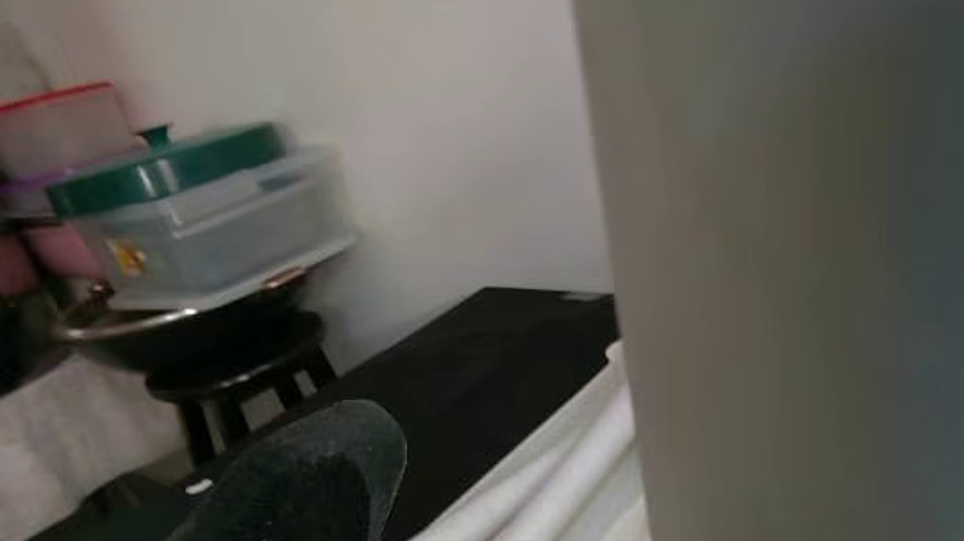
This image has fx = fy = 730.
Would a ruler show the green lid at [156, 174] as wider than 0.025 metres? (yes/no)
yes
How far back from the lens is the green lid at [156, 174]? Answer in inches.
The estimated depth of the green lid at [156, 174] from the camera is 30.5 inches.
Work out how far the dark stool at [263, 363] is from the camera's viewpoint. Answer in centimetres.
The dark stool at [263, 363] appears at a camera distance of 86.8 centimetres.
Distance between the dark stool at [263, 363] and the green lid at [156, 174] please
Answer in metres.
Measured in 3D, the distance from the dark stool at [263, 363] to the green lid at [156, 174] is 0.239 metres.
